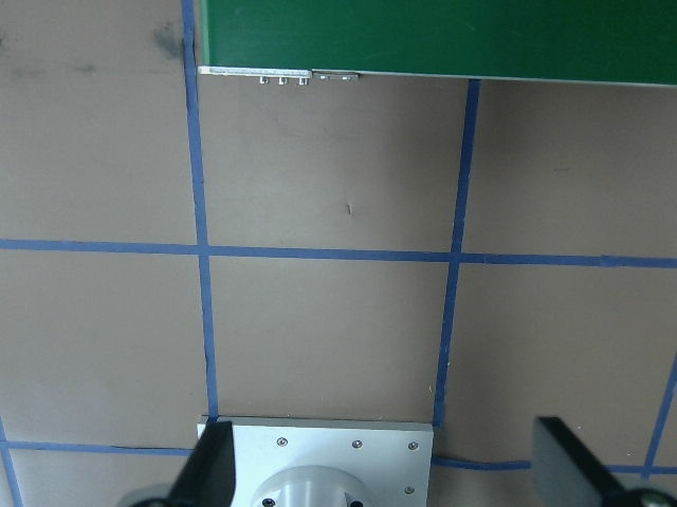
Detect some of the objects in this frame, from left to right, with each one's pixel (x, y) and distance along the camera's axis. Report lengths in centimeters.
- silver metal plate: [224, 71], 34.6 cm
- silver metal plate: [392, 459], 52.9 cm
- green board: [630, 41], 33.7 cm

